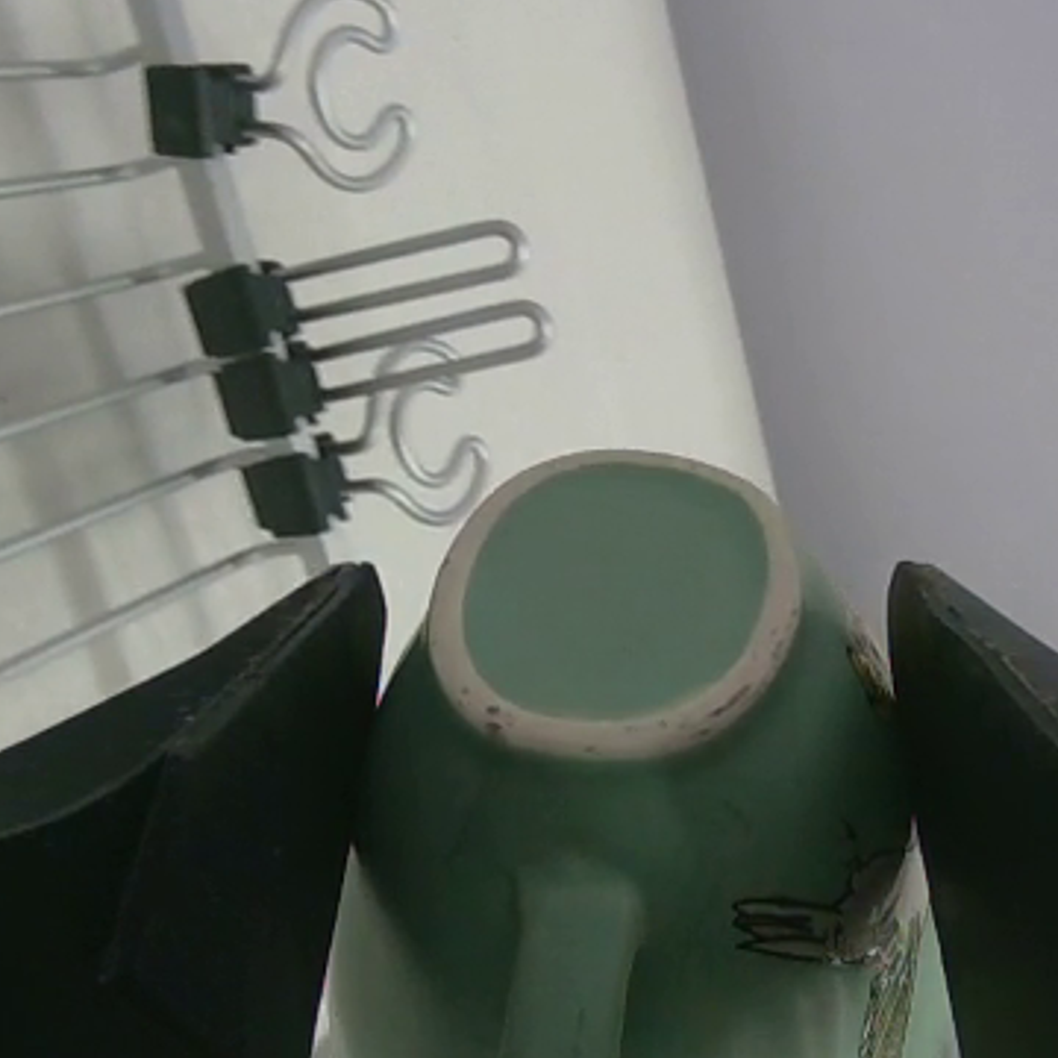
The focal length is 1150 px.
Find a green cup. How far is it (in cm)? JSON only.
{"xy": [633, 930], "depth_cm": 10.9}
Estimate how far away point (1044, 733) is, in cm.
9.1
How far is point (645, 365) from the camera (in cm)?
55.2
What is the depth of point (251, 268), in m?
0.259
